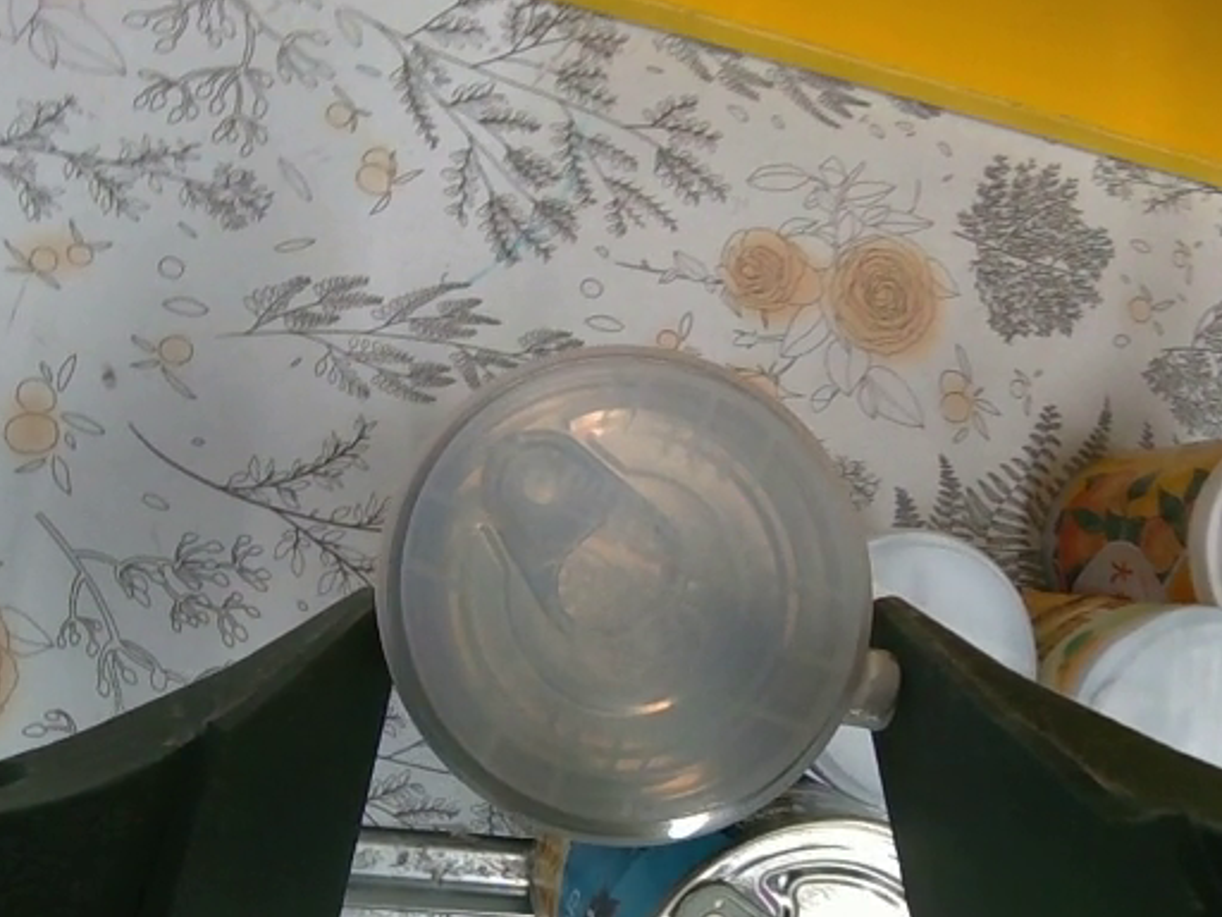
If a caption for this image read 'the translucent lid seen at (626, 574) is on the left, the white-lidded can seen at (929, 569) is on the right', would the caption contain an error?
no
Compared with the left side of the image, does the right side show more or less of the white-lidded can seen at (929, 569)?
more
If a depth image from this camera shows near things brighter, would the white-lidded can seen at (929, 569) appear brighter than the translucent lid seen at (626, 574)?
no
If someone said the white-lidded can seen at (929, 569) is farther from the camera than the translucent lid seen at (626, 574), would they be right or wrong?
right
